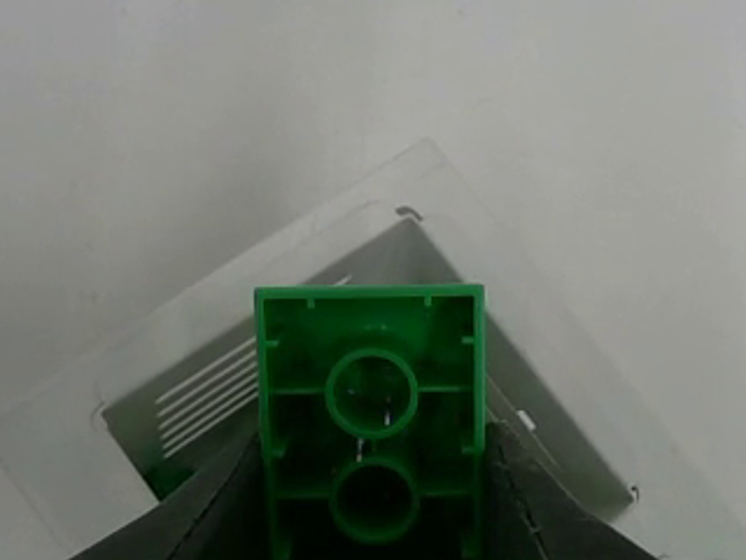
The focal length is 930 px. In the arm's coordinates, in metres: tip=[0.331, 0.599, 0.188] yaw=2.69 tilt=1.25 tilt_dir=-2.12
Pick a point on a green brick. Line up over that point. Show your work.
Green brick: pixel (369, 369)
Where the gripper would land: (380, 447)
Offset right in the image ≈ -0.006 m
Offset up in the image ≈ 0.008 m
Image right, in the arm's axes = (cos(yaw), sin(yaw)) = (cos(2.69), sin(2.69)) = (-0.900, 0.436)
Image up, in the arm's axes = (-sin(yaw), cos(yaw)) = (-0.436, -0.900)
Move = offset right · image right + offset up · image up = -0.006 · (-0.900, 0.436) + 0.008 · (-0.436, -0.900) = (0.002, -0.010) m
Goal = tip + move = (0.331, 0.599) + (0.002, -0.010) = (0.333, 0.589) m
Distance to move = √(0.002² + (-0.010)²) = 0.010 m
Lined up before the move (within 0.02 m)? 0.010 < 0.02, so yes
